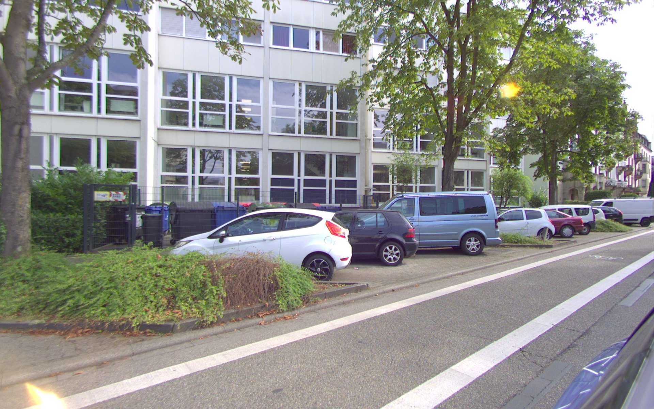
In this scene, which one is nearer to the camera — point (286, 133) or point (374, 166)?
point (286, 133)

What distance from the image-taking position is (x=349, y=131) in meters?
19.4

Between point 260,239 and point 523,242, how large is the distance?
10538 millimetres

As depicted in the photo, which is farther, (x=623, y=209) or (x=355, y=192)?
(x=623, y=209)

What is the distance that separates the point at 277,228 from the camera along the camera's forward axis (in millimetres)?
6739

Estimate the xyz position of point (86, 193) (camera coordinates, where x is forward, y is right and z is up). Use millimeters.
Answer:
(9284, -6498, 183)

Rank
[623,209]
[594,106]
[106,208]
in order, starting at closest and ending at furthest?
[106,208]
[594,106]
[623,209]

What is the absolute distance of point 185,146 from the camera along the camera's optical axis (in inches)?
676

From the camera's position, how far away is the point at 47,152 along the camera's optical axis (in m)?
17.1

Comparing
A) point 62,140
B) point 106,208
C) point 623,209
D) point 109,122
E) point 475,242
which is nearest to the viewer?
point 475,242

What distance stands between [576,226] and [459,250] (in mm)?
9324

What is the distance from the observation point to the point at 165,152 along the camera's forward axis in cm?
1869

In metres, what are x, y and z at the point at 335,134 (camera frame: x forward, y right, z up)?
(18.97, 0.71, 3.56)

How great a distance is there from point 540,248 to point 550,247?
76 cm

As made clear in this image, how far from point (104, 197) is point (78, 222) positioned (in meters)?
0.87

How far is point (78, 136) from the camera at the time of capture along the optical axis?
14634 mm

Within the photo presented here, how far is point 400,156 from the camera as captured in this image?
67.1 ft

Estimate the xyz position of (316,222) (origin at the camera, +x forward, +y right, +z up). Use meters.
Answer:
(6.71, -0.13, -0.42)

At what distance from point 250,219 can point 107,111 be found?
11123mm

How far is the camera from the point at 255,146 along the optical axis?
1791cm

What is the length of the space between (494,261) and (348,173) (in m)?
12.1

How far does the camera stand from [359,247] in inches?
344

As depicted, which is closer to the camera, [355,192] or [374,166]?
[355,192]
